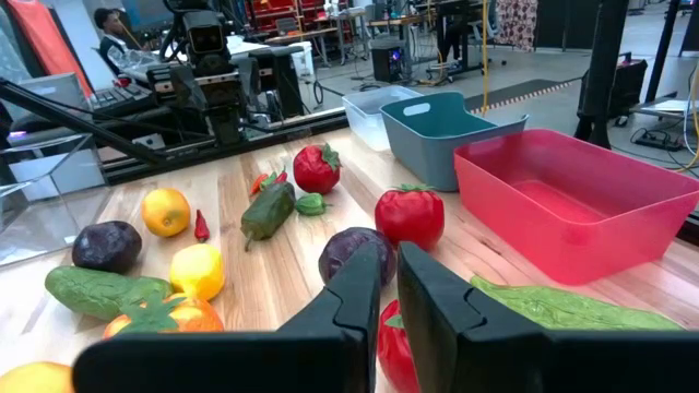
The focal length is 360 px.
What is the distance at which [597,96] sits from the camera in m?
2.20

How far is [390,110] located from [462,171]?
22.9 centimetres

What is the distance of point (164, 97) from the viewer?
51.6cm

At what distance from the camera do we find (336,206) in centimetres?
46.3

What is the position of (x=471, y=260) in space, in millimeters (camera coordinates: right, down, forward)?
(109, 58, 334)

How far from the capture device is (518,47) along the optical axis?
16.953 feet

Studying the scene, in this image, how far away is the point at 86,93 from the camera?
1.08 meters

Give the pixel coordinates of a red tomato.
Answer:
[394,326]

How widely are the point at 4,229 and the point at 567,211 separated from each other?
2.149 feet

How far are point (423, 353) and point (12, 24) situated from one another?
10.115ft

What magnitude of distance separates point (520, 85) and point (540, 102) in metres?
0.49

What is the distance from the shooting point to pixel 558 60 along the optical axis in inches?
181.51

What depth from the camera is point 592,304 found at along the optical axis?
0.22 metres

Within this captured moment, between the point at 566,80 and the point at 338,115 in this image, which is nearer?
the point at 338,115

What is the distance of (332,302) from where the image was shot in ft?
0.22

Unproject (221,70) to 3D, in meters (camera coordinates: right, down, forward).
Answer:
(-0.201, -0.192, 0.530)

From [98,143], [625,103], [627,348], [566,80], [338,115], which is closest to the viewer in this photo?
[627,348]

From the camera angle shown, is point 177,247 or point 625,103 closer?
point 177,247
